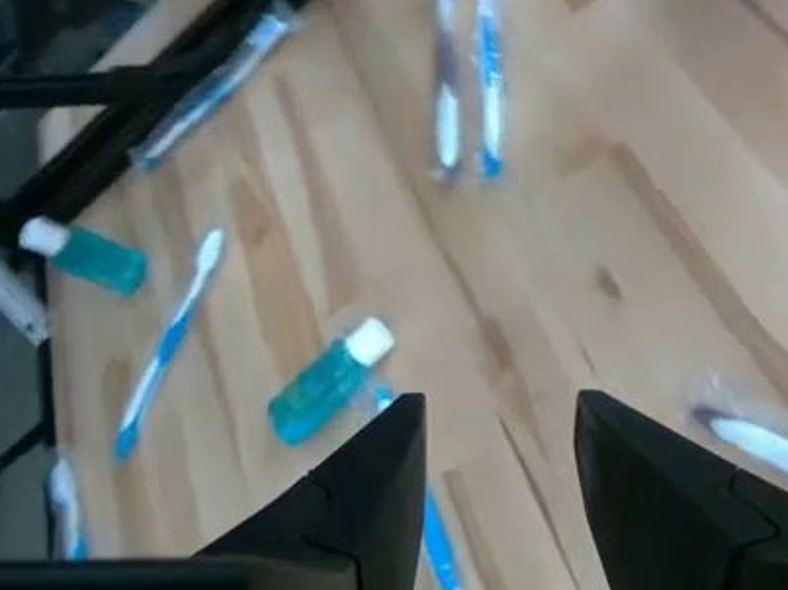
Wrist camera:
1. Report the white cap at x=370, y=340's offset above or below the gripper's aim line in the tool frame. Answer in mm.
Down: 87 mm.
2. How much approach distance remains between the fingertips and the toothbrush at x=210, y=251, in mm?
About 377 mm.
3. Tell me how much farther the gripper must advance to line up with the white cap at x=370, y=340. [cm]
About 24.8 cm.
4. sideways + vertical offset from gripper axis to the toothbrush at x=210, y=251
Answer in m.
Left: 0.196 m, down: 0.067 m.
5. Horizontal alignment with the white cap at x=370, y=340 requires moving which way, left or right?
Left.
